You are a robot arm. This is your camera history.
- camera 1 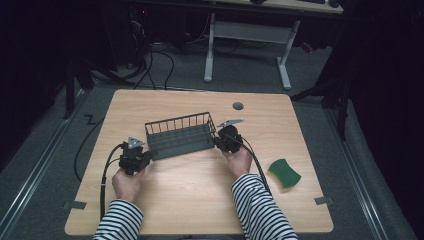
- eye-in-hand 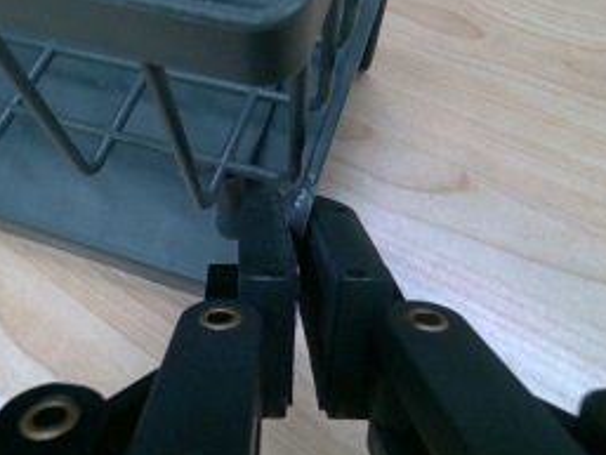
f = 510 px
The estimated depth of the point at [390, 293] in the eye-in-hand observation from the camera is 0.077 metres.
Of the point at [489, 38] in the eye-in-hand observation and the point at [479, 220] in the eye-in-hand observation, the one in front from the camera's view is the point at [479, 220] in the eye-in-hand observation.
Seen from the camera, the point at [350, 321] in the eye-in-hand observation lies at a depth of 0.077 metres.
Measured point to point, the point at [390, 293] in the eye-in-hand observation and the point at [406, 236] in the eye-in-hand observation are 0.078 metres apart.
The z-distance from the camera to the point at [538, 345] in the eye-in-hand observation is 0.141 metres.
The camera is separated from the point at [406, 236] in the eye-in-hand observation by 0.153 metres.
